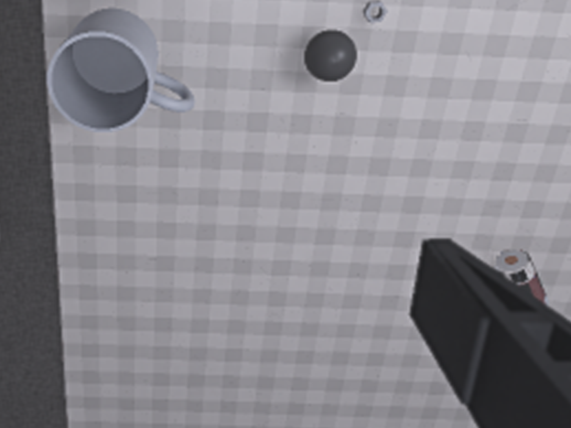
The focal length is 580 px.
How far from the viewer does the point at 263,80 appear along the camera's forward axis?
1.655 ft

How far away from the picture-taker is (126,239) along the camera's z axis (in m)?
0.566

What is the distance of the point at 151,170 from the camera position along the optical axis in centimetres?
53.2

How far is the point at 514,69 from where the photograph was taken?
1.763 ft

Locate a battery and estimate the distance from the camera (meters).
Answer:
(521, 272), 0.612 meters

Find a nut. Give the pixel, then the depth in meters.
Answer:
(380,16), 0.485 meters

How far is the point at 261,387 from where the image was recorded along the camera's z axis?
692mm

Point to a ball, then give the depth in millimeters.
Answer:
(329, 56), 461 millimeters

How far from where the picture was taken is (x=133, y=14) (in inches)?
17.85

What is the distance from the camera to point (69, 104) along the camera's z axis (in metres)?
0.416

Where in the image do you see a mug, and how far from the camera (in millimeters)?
[111,73], 474 millimeters
